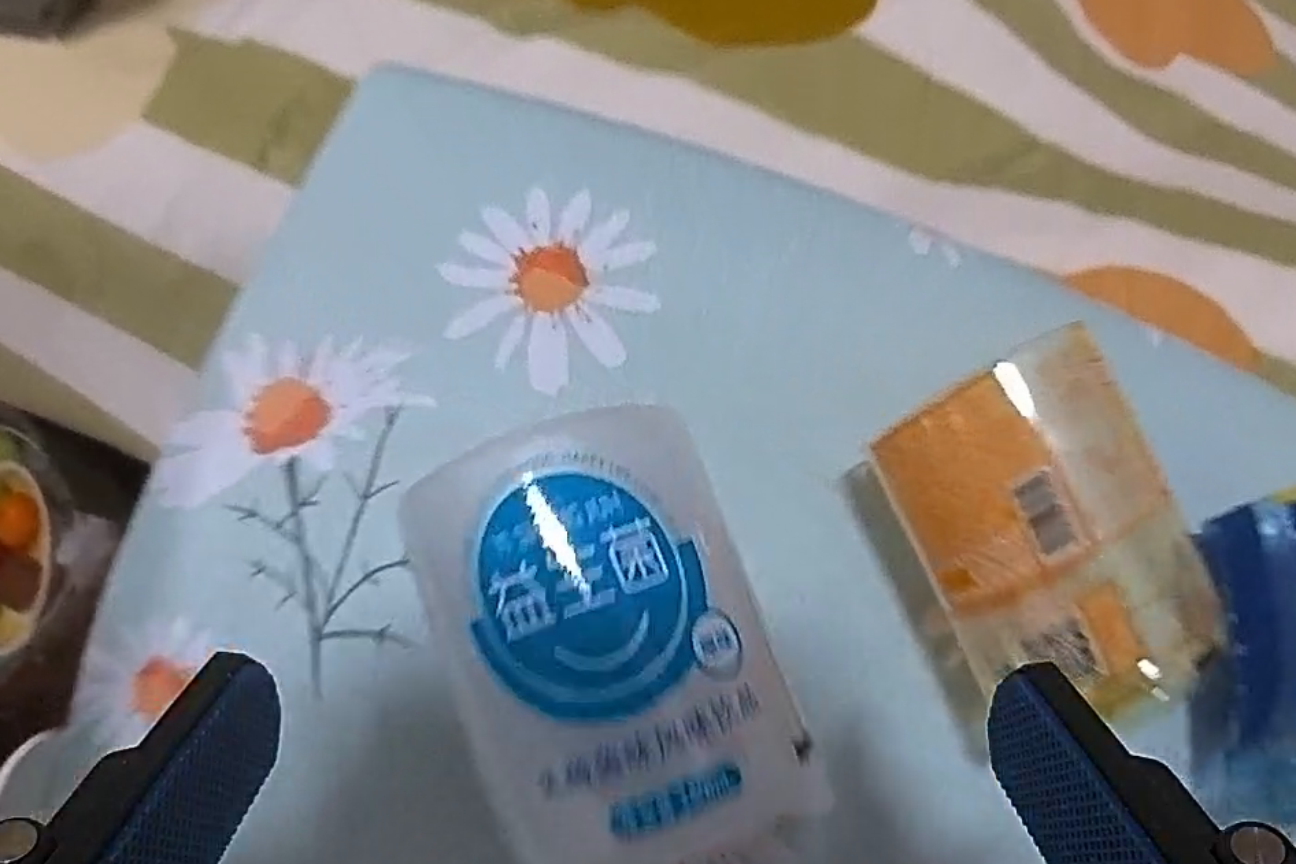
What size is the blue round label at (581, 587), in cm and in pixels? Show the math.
Physical span ≈ 4.1 cm
Opposite edges: (527, 478), (642, 710)
Span in pixels = sqrt((642 - 527)^2 + (710 - 478)^2) = 259 px
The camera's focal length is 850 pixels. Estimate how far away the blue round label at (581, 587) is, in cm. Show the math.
Depth = focal length * physical span / span in pixels = 850 * 4.1 / 259 = 13.5 cm
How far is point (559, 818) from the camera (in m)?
0.123
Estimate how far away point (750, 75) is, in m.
0.447
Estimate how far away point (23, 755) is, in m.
0.131
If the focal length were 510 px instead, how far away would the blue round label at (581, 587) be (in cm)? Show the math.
Depth = focal length * physical span / span in pixels = 510 * 4.1 / 259 = 8.1 cm
